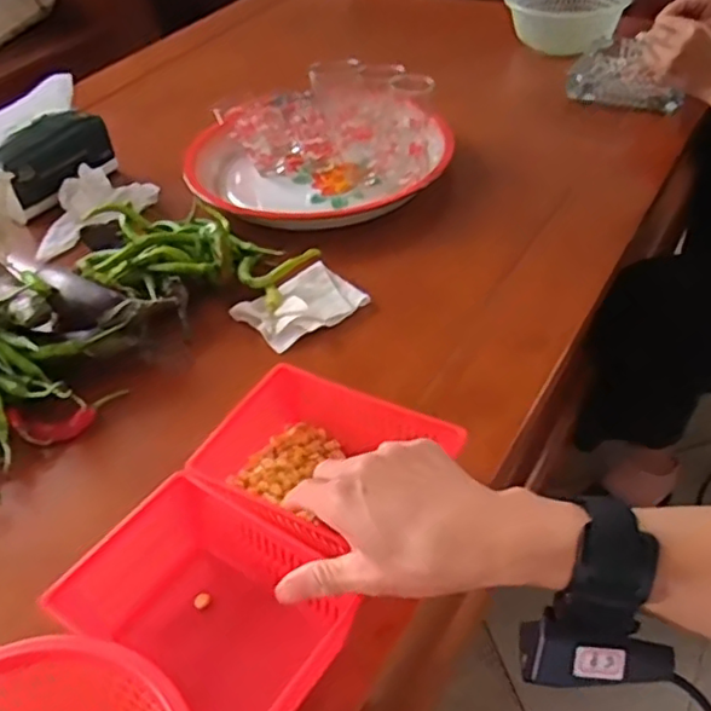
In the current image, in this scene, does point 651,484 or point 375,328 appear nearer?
point 375,328

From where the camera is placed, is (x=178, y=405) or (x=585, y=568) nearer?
(x=585, y=568)

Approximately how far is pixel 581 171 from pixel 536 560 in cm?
66.7

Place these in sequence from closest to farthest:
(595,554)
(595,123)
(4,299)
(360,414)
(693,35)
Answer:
(595,554) → (360,414) → (4,299) → (693,35) → (595,123)

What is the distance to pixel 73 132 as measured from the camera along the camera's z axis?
34.21 inches

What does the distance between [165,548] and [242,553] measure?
0.169 ft

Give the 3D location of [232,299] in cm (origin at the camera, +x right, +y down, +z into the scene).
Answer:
(-11.8, -5.4, 70.9)

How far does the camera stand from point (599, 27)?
3.419 ft

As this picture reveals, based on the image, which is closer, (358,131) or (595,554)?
(595,554)

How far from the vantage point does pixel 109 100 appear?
1217 millimetres

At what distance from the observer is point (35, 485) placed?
0.591 m

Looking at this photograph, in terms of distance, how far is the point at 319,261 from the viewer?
28.35 inches

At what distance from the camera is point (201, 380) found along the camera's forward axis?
654 millimetres

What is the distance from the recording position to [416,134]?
0.823 metres

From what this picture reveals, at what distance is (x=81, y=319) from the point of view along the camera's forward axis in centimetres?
65.0

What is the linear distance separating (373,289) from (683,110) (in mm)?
540

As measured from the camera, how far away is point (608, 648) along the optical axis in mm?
351

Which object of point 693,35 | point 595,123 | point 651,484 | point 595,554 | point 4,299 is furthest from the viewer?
point 651,484

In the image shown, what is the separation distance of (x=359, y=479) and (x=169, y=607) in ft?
0.553

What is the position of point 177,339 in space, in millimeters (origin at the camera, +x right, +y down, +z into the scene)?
(-162, -15, 669)

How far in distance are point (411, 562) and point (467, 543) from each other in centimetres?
3.0

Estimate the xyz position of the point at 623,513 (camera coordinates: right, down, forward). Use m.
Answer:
(0.130, 0.076, 0.351)

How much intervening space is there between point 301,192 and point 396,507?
0.586 m
